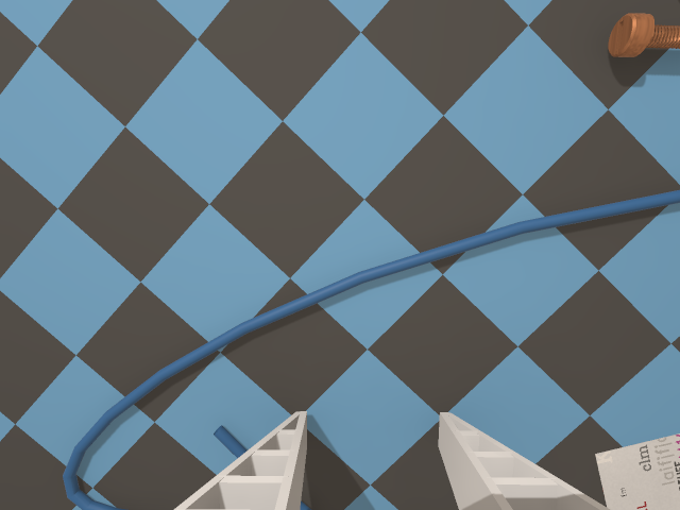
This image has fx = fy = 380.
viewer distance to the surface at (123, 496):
120 mm.
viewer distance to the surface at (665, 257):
106 mm.
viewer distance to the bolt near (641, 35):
90 mm.
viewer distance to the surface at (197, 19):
101 mm.
